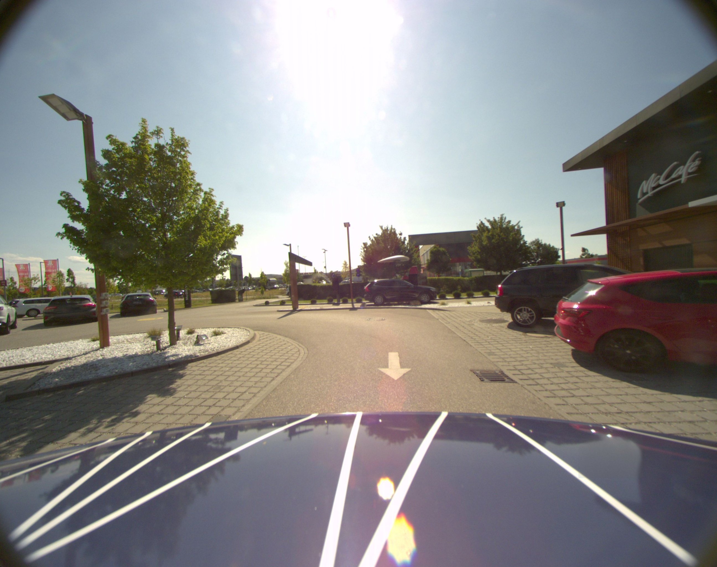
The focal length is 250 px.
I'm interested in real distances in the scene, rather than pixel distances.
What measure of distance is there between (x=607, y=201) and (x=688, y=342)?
770 inches

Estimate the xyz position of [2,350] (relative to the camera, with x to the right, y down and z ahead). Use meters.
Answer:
(-10.87, 1.95, 7.66)

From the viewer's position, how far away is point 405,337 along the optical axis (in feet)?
24.0

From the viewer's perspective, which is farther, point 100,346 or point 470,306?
point 470,306

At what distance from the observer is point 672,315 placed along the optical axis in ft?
11.4

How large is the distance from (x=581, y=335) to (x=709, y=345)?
3.97 ft

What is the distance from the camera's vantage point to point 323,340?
730cm

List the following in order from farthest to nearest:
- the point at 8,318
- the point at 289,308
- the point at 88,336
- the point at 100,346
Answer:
the point at 289,308 > the point at 8,318 > the point at 88,336 > the point at 100,346

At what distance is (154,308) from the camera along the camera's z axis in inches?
649

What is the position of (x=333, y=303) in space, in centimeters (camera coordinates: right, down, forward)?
(-199, 130, 1871)

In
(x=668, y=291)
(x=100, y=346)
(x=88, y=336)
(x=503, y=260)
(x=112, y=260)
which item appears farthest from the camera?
(x=503, y=260)

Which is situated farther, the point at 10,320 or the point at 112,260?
the point at 10,320

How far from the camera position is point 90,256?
15.3 feet

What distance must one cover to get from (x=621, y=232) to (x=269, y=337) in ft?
71.3

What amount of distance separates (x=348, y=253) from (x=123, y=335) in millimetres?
13176

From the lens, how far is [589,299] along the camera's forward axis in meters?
4.19

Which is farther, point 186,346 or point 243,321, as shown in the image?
point 243,321

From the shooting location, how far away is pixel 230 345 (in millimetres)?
6559

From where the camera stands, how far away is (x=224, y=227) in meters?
6.60

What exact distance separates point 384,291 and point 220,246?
10955 millimetres

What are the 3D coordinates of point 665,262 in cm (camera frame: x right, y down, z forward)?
(1673, -129, 1380)

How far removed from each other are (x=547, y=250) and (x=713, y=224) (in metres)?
42.9

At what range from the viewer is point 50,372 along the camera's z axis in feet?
17.5
